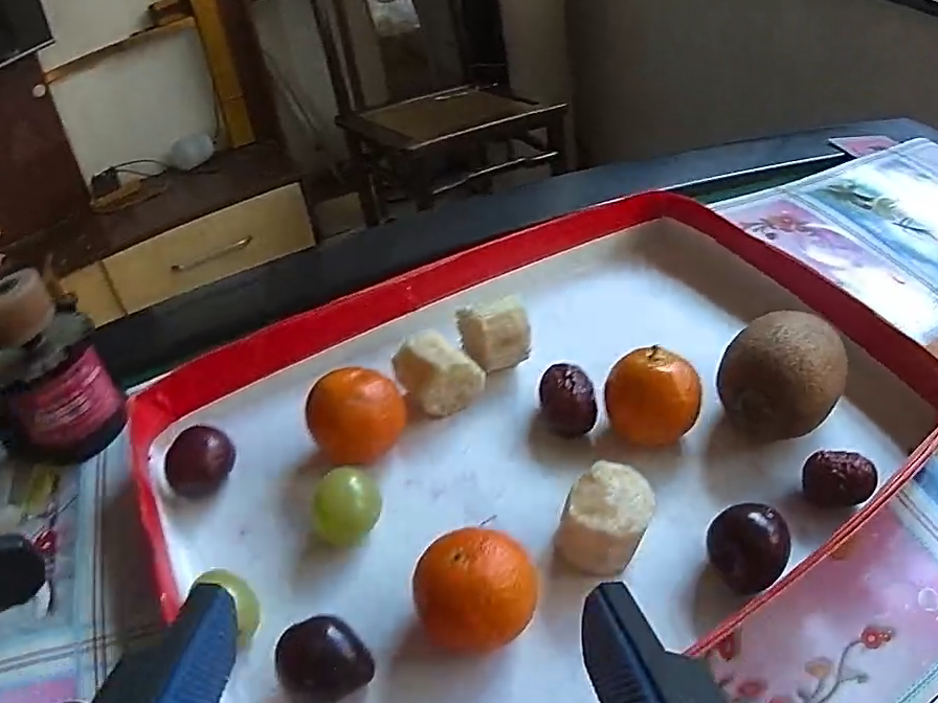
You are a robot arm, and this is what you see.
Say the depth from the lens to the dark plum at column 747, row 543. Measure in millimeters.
172mm
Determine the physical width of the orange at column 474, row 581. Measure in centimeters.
3.5cm
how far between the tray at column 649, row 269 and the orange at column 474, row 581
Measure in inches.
8.6in
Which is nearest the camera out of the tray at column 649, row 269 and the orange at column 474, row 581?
The orange
